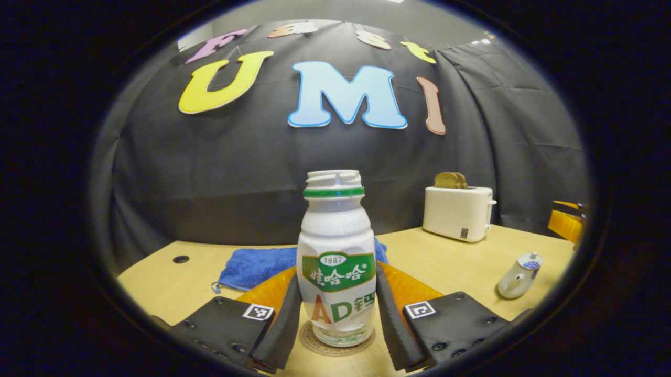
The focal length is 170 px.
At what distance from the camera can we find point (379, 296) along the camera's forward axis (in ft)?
0.299

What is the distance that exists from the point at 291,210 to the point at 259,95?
39.6cm

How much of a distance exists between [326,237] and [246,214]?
412 mm

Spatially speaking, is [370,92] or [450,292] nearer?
[450,292]

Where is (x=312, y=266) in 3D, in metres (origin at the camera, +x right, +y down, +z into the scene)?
(-0.016, 0.051, 0.091)

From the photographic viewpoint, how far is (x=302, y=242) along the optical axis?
98 mm

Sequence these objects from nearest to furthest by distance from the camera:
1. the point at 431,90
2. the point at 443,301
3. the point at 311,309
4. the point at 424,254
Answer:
the point at 443,301 < the point at 311,309 < the point at 424,254 < the point at 431,90

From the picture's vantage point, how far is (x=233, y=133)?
373 millimetres

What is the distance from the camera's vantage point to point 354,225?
0.315 ft

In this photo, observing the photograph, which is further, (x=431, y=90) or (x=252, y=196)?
(x=431, y=90)

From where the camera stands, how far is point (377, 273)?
0.113m

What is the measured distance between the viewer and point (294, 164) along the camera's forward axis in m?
0.433

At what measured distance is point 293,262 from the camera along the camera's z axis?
0.312 m

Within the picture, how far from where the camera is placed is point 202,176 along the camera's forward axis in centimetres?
36.3

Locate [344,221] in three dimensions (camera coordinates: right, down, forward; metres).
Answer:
(0.003, 0.019, 0.096)

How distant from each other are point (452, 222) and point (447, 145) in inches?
16.10

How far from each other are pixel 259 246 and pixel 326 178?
458 mm

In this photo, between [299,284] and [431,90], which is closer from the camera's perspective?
[299,284]

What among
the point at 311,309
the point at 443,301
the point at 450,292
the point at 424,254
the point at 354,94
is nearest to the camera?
the point at 443,301

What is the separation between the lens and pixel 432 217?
1.661 feet

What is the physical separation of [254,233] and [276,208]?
11.3 centimetres

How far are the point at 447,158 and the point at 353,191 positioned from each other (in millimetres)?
712

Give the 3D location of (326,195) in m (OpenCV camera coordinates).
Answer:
(-0.007, 0.002, 0.095)
